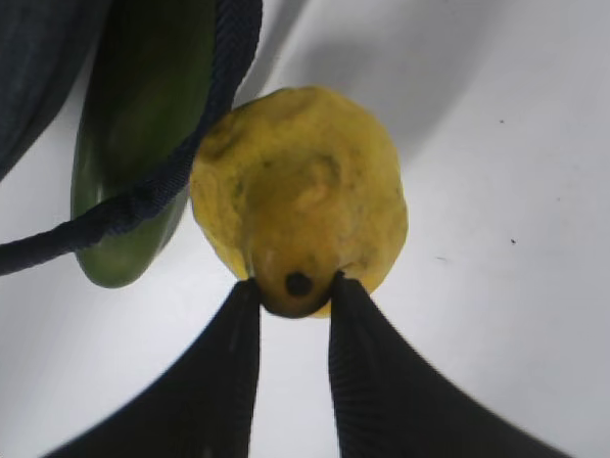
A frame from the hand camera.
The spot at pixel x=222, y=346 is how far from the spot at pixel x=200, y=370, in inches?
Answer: 0.3 inches
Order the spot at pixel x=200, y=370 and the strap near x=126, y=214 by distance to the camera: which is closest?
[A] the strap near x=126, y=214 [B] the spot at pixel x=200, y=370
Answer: [B] the spot at pixel x=200, y=370
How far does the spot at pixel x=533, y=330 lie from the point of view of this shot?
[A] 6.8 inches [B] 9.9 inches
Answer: [B] 9.9 inches
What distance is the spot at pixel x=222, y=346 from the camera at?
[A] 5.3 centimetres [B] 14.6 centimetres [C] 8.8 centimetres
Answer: [C] 8.8 centimetres
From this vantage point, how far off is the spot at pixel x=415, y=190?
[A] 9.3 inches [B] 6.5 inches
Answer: [A] 9.3 inches
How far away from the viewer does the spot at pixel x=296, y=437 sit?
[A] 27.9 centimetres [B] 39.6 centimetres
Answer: [A] 27.9 centimetres
